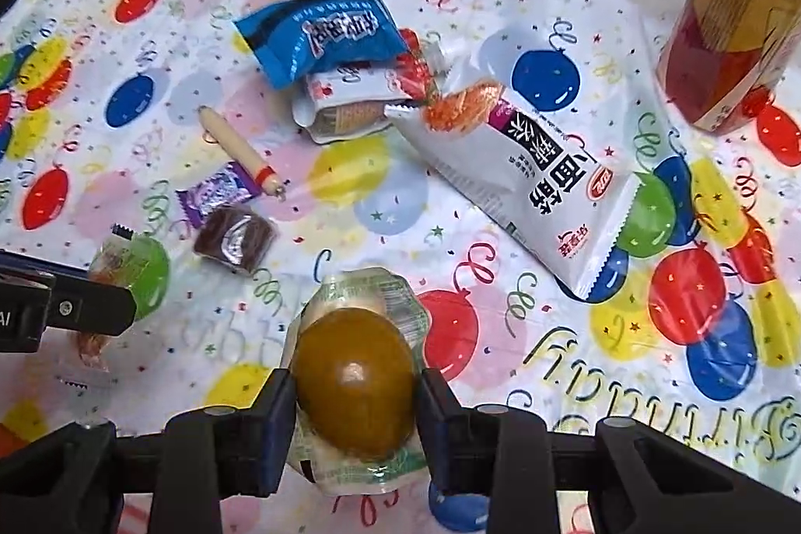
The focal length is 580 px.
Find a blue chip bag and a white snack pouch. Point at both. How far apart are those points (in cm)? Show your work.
Blue chip bag: pixel (323, 29), depth ≈ 28.9 cm
White snack pouch: pixel (540, 180), depth ≈ 26.6 cm
Offset across the image ≈ 13.2 cm
Depth offset = 28.9 − 26.6 = 2.3 cm
Total distance = √(offset across the image² + depth offset²) = √(13.2² + 2.3²) = 13.4 cm
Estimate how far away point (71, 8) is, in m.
0.440
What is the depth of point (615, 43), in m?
0.330
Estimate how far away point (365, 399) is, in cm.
14.0
